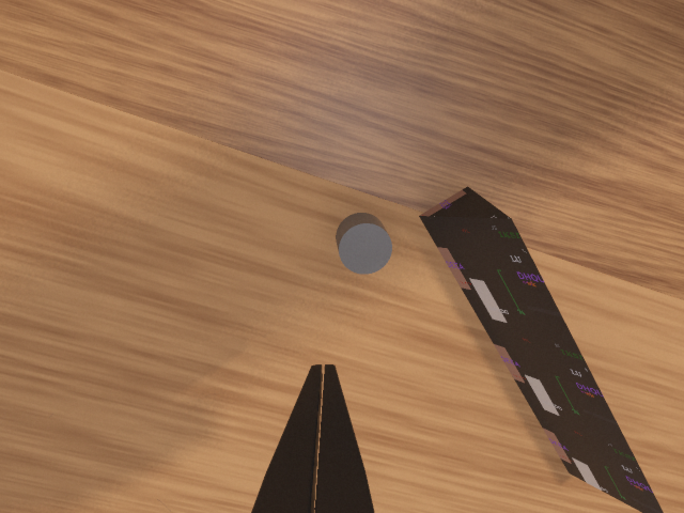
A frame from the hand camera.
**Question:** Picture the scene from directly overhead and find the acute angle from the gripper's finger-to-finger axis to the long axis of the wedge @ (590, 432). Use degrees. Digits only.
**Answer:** 61

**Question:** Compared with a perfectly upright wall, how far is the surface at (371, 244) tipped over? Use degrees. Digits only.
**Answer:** 90

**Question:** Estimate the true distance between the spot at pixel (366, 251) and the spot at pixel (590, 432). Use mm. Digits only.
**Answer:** 119

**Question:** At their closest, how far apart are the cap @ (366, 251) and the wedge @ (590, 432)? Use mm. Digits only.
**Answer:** 14

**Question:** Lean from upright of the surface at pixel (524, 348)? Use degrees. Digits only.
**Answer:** 25

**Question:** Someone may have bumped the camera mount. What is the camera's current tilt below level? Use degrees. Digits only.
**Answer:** 70

